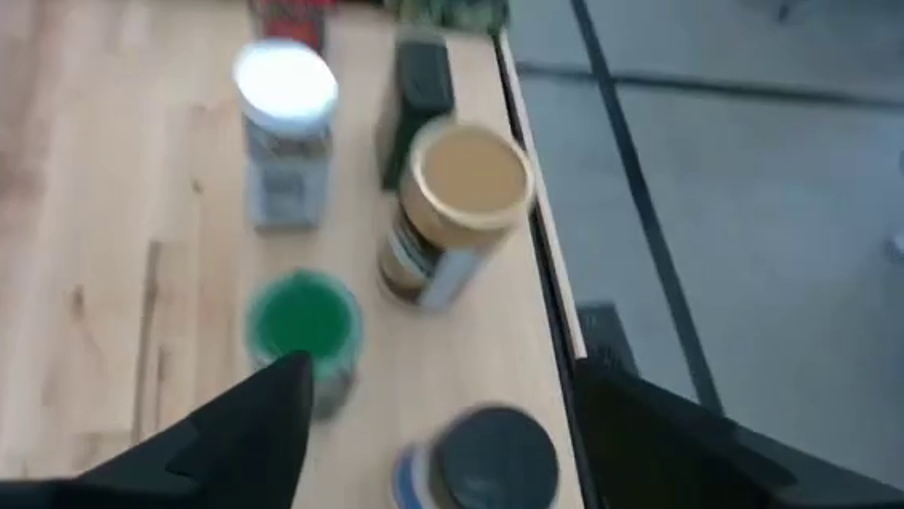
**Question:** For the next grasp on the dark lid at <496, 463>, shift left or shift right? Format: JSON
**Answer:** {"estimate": "right"}

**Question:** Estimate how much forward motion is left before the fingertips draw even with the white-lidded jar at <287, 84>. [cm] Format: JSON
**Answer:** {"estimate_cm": 16.3}

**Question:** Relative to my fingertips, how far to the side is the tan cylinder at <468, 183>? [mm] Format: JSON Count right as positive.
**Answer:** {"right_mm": 21}

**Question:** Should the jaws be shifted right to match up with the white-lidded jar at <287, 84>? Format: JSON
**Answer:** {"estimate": false}

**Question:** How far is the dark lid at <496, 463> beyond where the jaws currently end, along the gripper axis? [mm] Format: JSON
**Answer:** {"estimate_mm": 52}

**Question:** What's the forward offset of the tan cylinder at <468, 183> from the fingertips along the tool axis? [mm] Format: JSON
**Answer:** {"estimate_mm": 139}

